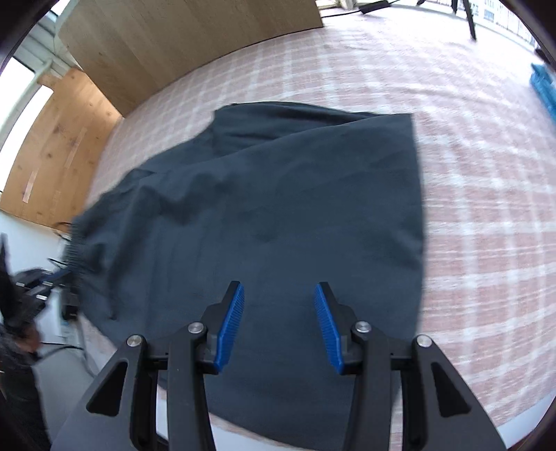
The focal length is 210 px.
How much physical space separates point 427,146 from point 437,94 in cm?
9.1

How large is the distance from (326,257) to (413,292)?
0.068 meters

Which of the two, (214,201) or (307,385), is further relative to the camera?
(214,201)

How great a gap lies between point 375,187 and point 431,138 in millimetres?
98

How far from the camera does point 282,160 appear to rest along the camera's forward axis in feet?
0.551

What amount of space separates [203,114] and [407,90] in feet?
0.938

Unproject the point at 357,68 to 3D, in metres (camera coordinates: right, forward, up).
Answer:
(0.103, 0.204, 0.214)

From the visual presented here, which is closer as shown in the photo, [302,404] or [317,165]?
[302,404]

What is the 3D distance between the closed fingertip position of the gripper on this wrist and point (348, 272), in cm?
4.7

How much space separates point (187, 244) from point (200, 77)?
362 mm

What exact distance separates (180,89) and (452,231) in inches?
20.18

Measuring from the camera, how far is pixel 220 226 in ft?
0.584

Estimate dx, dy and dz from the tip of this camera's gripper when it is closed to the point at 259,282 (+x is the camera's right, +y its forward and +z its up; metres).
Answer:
(-0.015, 0.024, 0.000)

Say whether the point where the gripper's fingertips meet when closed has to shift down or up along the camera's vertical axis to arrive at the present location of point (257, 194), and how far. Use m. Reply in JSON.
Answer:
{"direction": "up", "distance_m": 0.067}

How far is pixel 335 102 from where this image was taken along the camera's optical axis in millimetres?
201

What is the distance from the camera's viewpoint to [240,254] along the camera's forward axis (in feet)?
0.544

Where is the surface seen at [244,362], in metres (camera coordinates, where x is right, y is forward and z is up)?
(-0.026, 0.137, -0.097)

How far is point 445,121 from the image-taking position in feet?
0.491

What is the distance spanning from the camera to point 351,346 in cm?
6.7

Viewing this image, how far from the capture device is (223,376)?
13.8 cm

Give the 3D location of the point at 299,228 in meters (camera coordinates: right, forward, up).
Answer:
(0.015, 0.155, 0.003)

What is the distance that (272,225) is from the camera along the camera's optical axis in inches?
6.41

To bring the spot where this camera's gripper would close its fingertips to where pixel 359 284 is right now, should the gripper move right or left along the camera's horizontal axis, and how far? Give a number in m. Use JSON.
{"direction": "right", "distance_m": 0.052}

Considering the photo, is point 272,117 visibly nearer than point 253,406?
No

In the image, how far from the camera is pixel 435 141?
15.1 centimetres
